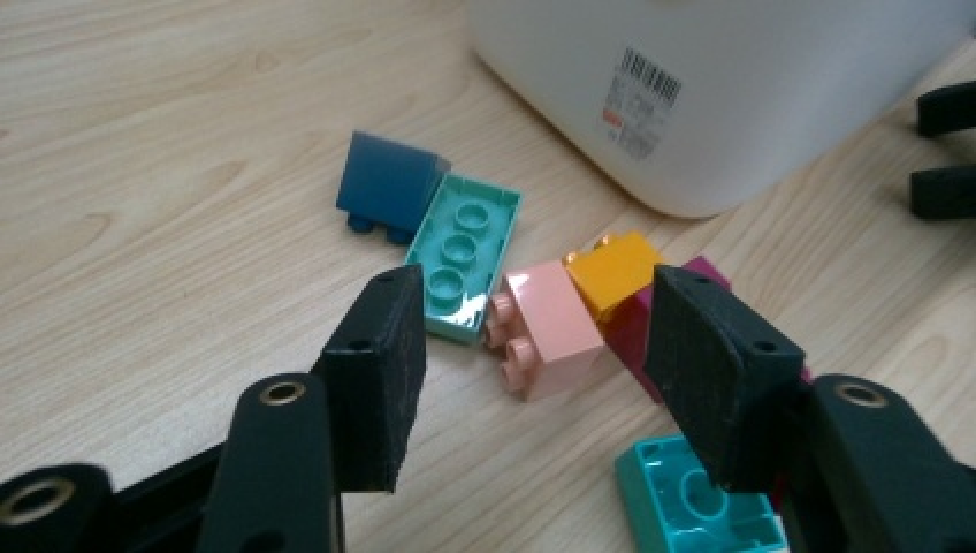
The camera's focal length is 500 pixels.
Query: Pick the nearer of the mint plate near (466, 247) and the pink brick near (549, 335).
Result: the pink brick
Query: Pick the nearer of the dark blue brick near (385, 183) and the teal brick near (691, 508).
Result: the teal brick
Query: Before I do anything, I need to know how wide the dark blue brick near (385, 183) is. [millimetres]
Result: 31 mm
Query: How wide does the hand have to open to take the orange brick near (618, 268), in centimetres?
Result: 2 cm
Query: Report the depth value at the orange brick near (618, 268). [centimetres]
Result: 16 cm
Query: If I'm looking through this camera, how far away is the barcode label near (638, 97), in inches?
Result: 7 in
